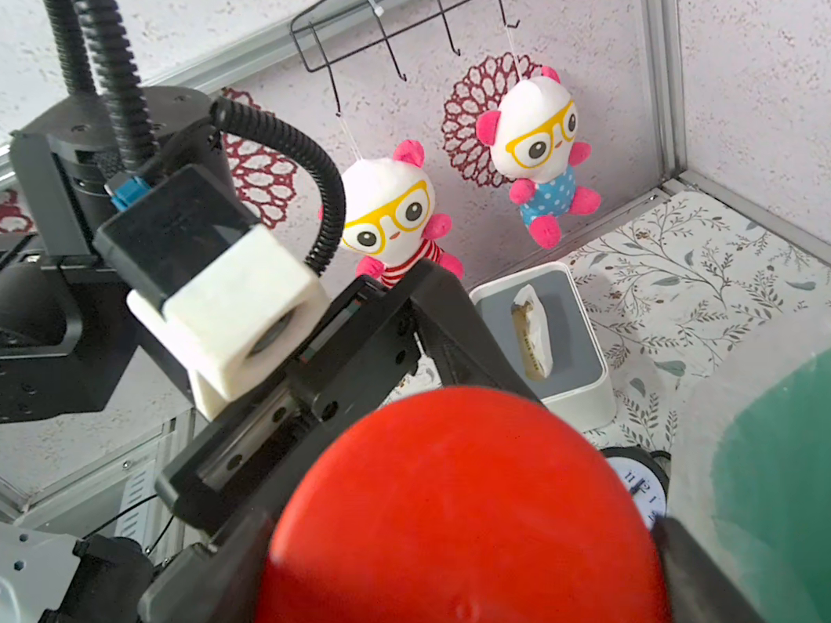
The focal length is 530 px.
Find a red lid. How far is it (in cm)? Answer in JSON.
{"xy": [465, 592], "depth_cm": 7.3}
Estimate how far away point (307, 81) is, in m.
0.587
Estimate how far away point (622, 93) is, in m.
0.742
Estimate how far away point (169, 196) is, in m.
0.137
